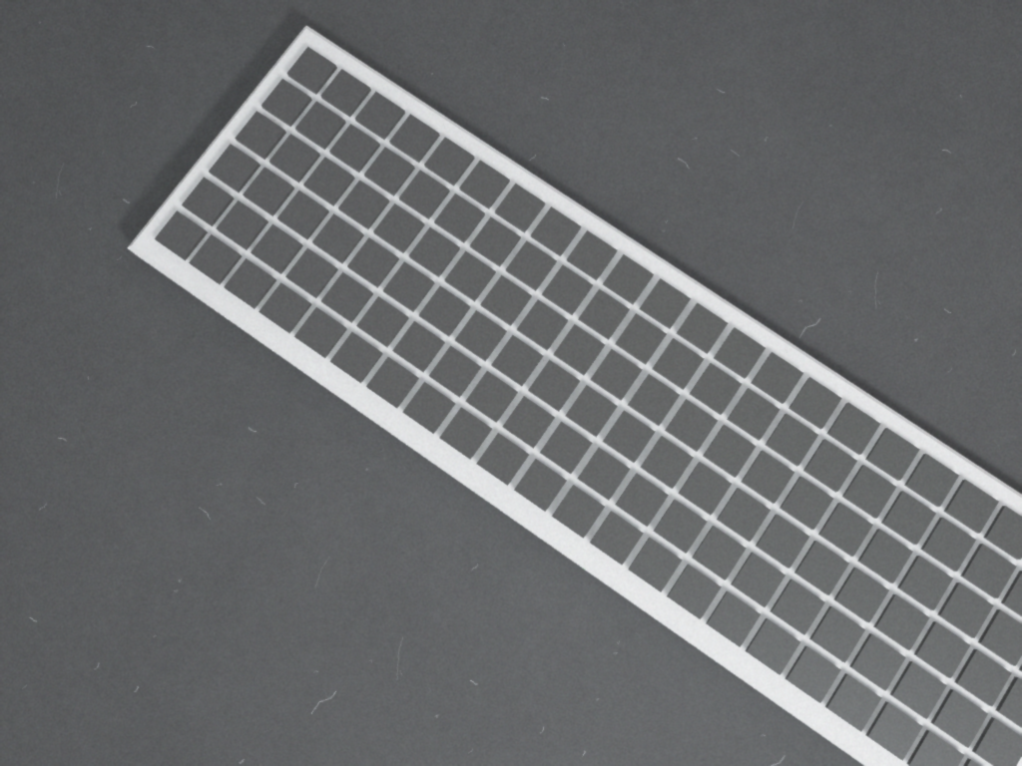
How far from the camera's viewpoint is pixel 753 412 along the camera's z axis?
0.396m

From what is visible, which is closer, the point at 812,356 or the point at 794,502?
the point at 794,502

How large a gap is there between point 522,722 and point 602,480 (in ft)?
0.347

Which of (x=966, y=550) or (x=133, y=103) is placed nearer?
(x=966, y=550)

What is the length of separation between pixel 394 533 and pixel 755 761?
0.177 metres

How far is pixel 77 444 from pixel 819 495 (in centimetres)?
31.8

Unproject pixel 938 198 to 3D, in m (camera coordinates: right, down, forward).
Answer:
(0.196, -0.084, 0.431)

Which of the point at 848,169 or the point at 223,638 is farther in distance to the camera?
the point at 848,169

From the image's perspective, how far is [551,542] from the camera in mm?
390

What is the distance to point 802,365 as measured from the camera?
0.403 metres

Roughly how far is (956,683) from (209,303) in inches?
13.71

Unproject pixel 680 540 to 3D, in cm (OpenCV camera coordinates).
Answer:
(6.9, 6.5, 38.6)

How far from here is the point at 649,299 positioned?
40.4cm

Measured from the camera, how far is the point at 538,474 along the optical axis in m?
0.391

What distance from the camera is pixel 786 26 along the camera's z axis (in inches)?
17.57

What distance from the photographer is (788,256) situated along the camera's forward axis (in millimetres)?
426

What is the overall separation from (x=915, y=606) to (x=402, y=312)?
245mm

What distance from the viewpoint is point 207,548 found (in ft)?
1.317

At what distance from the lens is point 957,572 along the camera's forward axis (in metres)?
0.388

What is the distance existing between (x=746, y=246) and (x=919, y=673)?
0.194m

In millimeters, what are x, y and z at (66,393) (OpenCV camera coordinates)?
(-195, 5, 413)
